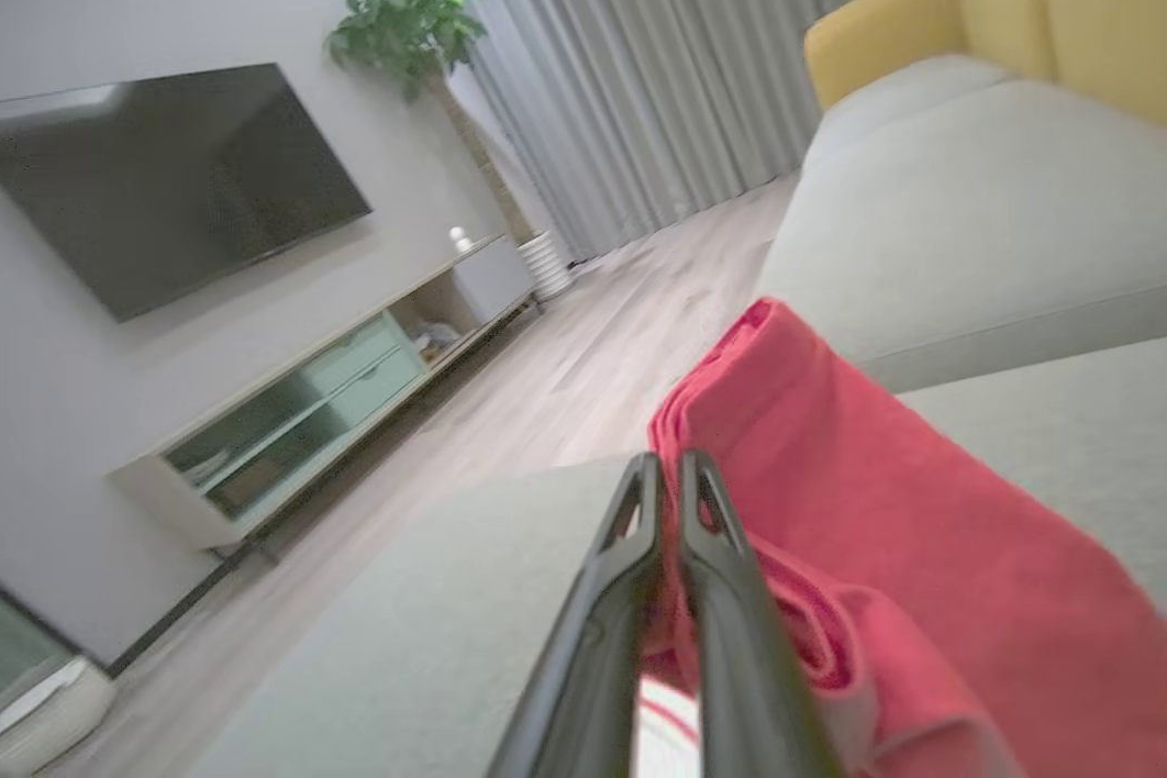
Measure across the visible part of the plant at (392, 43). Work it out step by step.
Physical size ≈ 68.2 cm
Edges: (329, 43), (468, 43)
Apparent size = 468 - 329 = 139 px
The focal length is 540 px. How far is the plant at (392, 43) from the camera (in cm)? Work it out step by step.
Depth = focal length * physical size / apparent size = 540 * 68.2 / 139 = 264.9 cm
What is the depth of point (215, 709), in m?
1.201
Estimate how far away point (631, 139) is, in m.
3.518
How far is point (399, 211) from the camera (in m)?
2.799
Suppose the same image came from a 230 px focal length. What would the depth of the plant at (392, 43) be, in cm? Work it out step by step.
Depth = focal length * physical size / apparent size = 230 * 68.2 / 139 = 112.8 cm
